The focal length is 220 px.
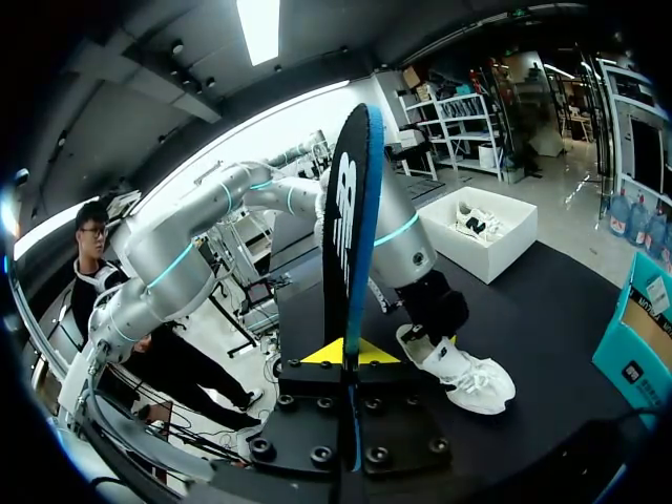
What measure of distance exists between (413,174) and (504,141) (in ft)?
6.50

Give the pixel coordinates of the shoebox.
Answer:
(636,347)

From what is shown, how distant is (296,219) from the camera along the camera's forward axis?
1952 mm

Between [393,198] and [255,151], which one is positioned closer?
[393,198]

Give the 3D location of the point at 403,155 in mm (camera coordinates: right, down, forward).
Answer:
(836, -1651, 3219)

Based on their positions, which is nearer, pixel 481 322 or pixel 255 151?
pixel 481 322

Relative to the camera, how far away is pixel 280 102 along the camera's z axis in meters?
3.50

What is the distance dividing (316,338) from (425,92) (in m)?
4.67

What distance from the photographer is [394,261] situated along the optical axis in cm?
28.1

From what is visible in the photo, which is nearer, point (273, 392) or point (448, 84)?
point (273, 392)

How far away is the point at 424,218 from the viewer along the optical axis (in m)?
0.77

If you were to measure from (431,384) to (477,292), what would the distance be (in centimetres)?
30.8

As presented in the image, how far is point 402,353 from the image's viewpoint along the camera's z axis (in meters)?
0.52

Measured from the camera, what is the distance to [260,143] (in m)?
3.82

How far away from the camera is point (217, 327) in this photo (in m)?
2.53

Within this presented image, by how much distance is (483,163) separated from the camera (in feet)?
9.51

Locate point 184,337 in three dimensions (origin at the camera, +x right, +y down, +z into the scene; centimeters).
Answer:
(-268.4, 126.9, 261.3)

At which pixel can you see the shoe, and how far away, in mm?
[467,381], 306 mm

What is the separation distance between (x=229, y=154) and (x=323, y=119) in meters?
2.12

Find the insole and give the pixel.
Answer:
(353,242)
